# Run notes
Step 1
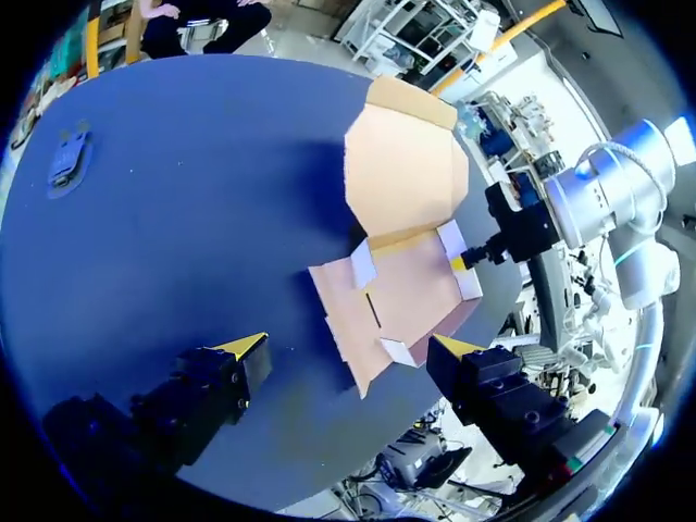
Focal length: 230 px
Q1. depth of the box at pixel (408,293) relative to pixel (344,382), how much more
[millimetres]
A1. Roughly 81 millimetres.

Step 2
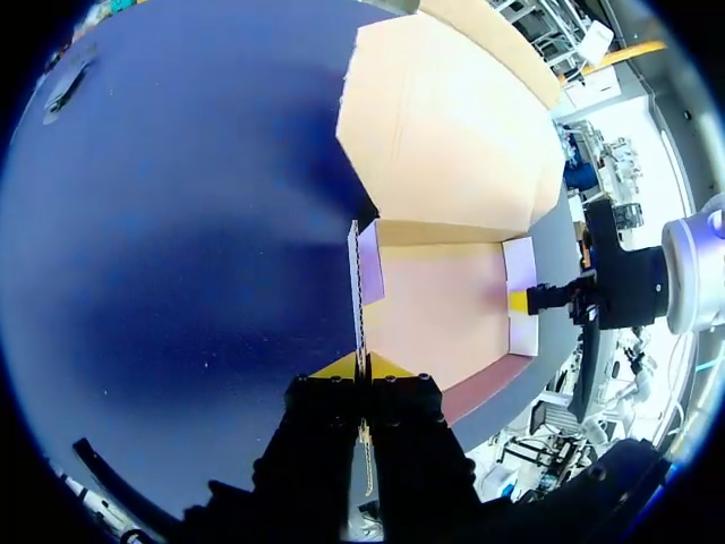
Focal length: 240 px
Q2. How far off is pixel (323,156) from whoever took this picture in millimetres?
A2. Roughly 161 millimetres.

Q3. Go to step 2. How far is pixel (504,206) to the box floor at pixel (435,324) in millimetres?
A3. Roughly 117 millimetres.

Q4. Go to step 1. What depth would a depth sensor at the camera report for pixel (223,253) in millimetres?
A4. Roughly 193 millimetres.

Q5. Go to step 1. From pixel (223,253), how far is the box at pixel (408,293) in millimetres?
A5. Roughly 228 millimetres.

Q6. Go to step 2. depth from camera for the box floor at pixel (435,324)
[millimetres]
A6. Roughly 189 millimetres.

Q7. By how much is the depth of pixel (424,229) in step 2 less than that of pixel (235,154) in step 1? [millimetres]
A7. 69 millimetres.

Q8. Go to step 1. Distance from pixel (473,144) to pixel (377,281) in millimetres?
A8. Roughly 4243 millimetres.

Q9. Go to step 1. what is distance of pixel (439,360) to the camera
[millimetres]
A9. Roughly 104 millimetres.

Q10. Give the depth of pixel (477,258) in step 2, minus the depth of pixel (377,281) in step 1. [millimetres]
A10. -55 millimetres.

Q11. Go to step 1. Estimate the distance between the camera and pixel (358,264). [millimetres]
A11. Roughly 251 millimetres.

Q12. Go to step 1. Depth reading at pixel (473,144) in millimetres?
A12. Roughly 3319 millimetres.

